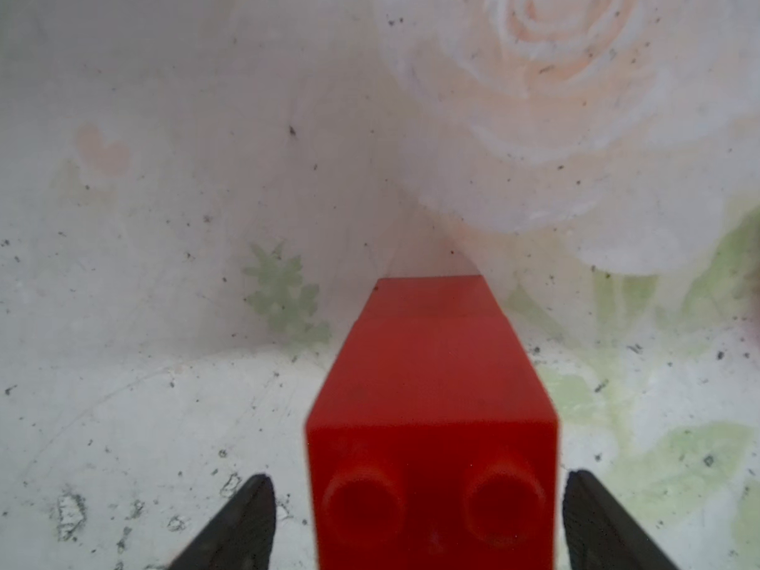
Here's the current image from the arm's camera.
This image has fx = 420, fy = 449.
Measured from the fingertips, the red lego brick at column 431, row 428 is 55 millimetres away.
